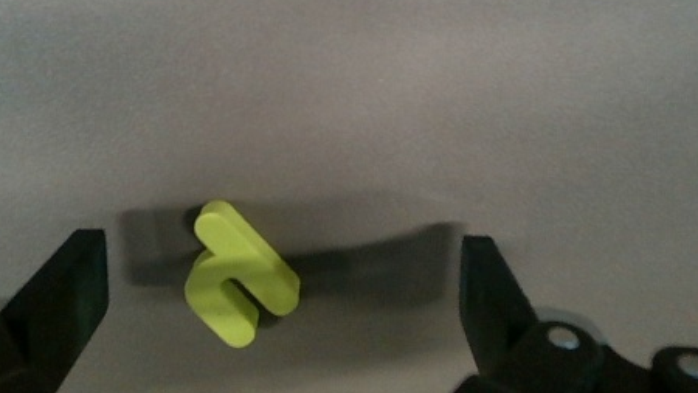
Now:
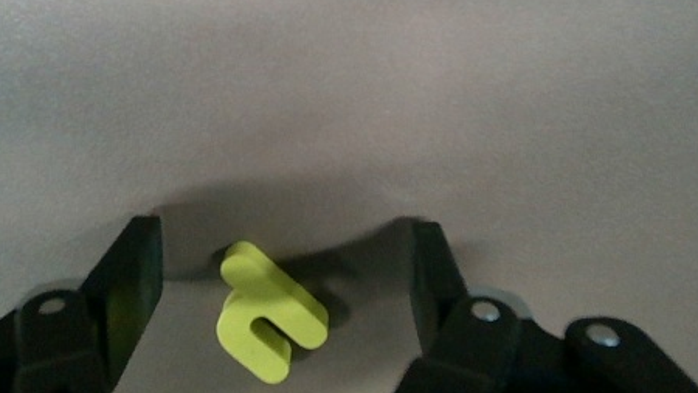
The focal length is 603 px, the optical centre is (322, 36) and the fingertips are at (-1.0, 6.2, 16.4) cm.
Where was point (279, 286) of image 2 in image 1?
[253, 248]
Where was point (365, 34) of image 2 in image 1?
out of view
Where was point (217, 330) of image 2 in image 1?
[186, 288]
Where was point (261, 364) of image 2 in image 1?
[226, 326]
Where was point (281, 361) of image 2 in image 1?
[248, 325]
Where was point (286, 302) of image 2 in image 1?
[258, 265]
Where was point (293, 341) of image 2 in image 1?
[262, 306]
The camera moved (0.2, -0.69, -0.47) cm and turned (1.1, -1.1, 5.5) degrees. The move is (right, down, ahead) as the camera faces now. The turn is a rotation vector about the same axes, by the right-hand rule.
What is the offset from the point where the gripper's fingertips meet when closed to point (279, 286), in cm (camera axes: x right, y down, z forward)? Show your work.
Match in image 1: (253, 248)
Lens distortion: small, but the point shifts too little to triangulate reliably
Estimated depth ≈ 14.9 cm
Right of the camera = (x - centre x) * depth / focal length = (279 - 322) * 14.9 / 603 = -1.1 cm
Down from the camera = (y - centre y) * depth / focal length = (286 - 36) * 14.9 / 603 = 6.2 cm
Offset = (right, down, depth) - fingertips = (-1.1, 6.2, 14.9) - (-1.0, 6.2, 16.4) = (-0.1, 0.0, -1.5) cm
Between the fingers? yes
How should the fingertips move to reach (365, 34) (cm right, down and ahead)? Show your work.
Match in image 1: out of view, so can't triangulate
Estimated depth ≈ 14.5 cm
Right of the camera = (x - centre x) * depth / focal length = (365 - 322) * 14.5 / 603 = 1.0 cm
Down from the camera = (y - centre y) * depth / focal length = (34 - 36) * 14.5 / 603 = 0.0 cm
Offset = (right, down, depth) - fingertips = (1.0, 0.0, 14.5) - (-1.0, 6.2, 16.4) = (2.0, -6.2, -1.9) cm
Between the fingers? no
